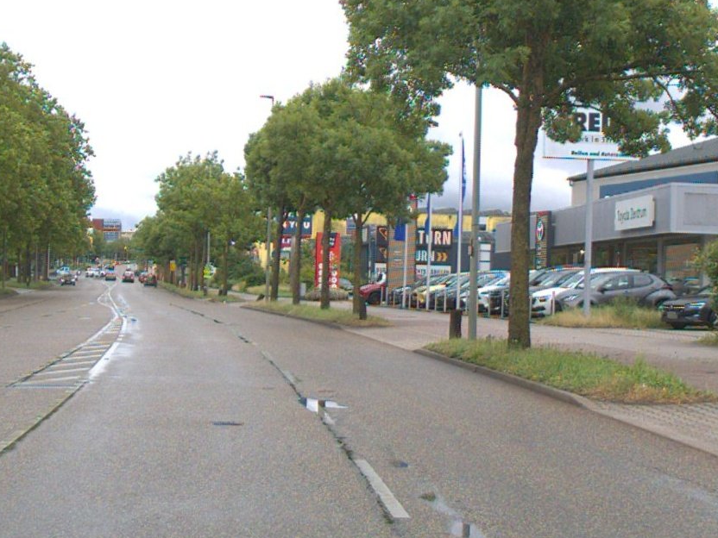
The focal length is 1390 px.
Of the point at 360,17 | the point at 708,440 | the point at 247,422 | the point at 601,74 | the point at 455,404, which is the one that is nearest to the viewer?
the point at 708,440

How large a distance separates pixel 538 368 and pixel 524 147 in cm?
456

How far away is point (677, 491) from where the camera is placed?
10755 mm

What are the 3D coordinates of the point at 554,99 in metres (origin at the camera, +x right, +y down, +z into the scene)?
(3.39, -2.81, 24.54)

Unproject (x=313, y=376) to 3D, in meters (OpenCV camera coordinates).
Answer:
(-0.76, 1.70, 23.09)

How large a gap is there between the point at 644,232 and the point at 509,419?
113ft

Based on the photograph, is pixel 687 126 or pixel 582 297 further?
pixel 582 297

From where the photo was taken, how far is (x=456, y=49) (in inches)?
834

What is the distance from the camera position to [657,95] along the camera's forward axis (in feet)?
89.4

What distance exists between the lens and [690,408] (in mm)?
16808

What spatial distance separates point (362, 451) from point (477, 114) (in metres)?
17.8

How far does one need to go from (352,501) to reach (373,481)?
3.03 ft

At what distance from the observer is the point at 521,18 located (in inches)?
828

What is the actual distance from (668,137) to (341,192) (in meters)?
17.1

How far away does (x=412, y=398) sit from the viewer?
1883 centimetres

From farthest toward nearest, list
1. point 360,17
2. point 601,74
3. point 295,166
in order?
1. point 295,166
2. point 601,74
3. point 360,17

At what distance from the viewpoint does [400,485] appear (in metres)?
10.9

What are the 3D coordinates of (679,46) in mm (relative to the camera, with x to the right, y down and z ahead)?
(5124, -3399, 22741)

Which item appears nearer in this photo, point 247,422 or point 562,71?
point 247,422

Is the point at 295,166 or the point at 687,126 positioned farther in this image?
the point at 295,166

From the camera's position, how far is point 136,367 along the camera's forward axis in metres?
24.4

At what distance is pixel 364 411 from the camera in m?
17.1

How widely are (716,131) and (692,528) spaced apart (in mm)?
17081
